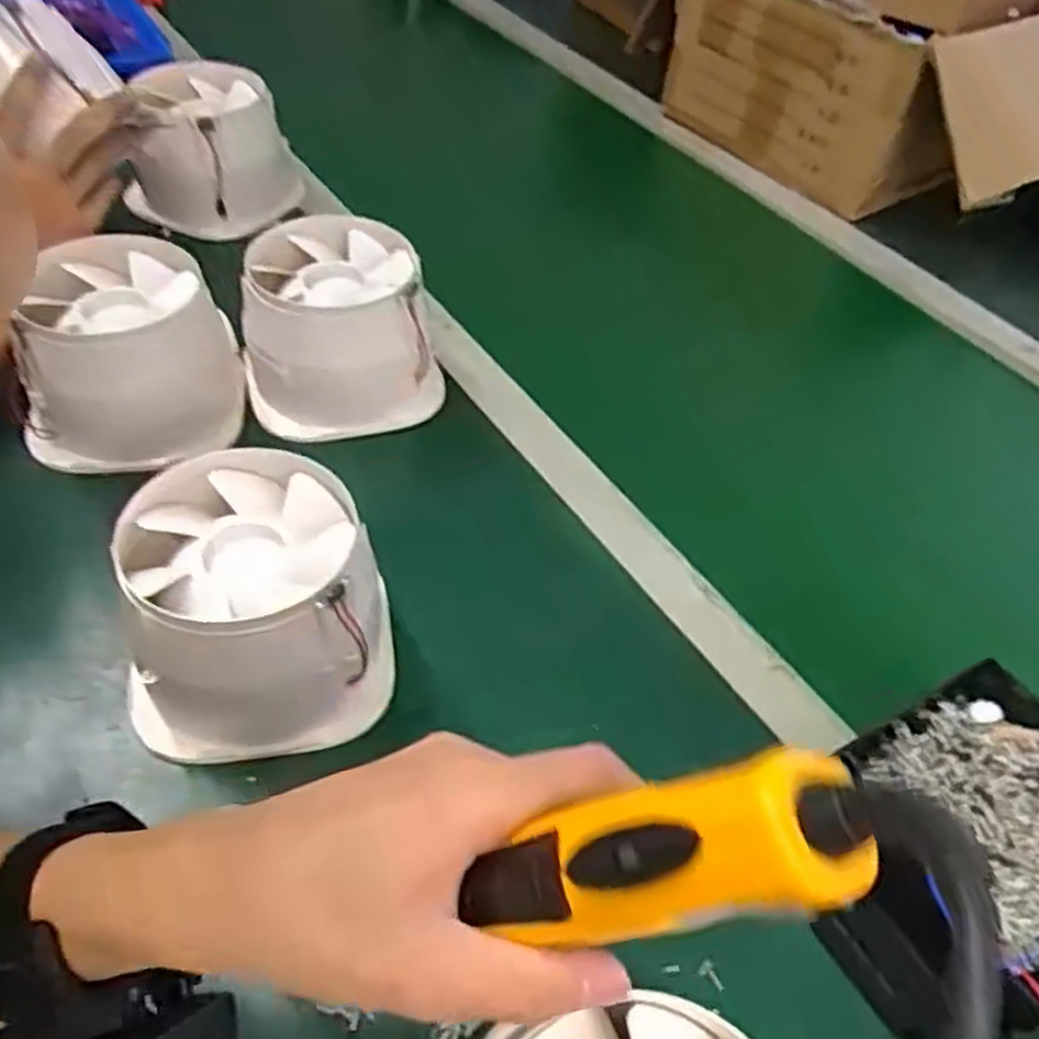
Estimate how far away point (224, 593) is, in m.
0.40
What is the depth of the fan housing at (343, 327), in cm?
62.1
